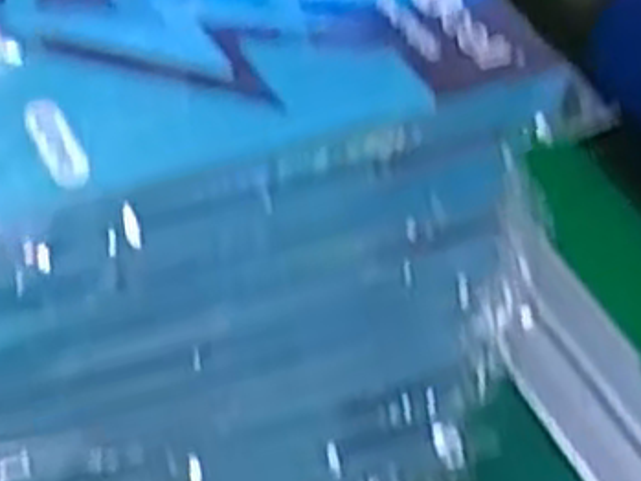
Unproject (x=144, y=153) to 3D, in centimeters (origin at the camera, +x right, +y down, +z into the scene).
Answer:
(-3.3, -1.6, 24.8)

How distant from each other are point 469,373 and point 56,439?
0.11 m

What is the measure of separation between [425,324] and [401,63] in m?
0.07

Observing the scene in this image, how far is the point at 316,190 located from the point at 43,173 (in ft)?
0.19

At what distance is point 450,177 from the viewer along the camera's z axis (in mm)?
282

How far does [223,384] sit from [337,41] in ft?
0.26

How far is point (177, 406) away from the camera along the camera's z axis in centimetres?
28.9

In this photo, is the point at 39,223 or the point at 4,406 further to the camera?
the point at 4,406

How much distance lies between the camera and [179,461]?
307mm

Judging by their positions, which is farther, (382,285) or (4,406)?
(382,285)

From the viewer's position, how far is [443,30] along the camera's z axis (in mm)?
288

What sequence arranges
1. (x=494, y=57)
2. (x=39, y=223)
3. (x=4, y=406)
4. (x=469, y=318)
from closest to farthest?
(x=39, y=223) < (x=4, y=406) < (x=494, y=57) < (x=469, y=318)

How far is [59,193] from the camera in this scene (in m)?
0.23

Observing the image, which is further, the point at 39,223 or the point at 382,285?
the point at 382,285

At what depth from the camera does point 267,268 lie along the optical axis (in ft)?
0.90

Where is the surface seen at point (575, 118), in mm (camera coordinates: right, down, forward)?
(52, -25, 285)

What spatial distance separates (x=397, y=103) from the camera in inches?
10.52

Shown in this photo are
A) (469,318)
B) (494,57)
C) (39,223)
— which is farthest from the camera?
(469,318)

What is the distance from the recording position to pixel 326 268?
0.933ft

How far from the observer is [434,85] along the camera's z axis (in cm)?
27.4

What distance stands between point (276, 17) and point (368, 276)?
0.06 meters

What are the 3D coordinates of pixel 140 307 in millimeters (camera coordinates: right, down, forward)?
(-35, 13, 258)

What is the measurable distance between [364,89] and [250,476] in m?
0.10
